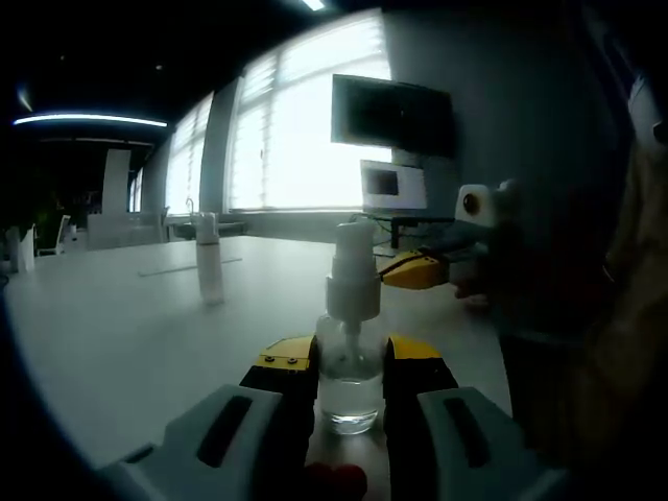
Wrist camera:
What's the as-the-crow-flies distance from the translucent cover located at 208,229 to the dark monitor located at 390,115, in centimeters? 88.5
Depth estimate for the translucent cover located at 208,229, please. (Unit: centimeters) 24.0
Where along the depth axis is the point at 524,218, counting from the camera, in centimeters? 19.2
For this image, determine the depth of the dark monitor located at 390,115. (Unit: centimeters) 82.7
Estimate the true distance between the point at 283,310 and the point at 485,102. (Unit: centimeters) 113.9
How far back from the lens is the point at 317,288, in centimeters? 34.8
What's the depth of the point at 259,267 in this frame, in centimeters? 49.0
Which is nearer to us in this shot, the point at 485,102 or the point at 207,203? point at 485,102
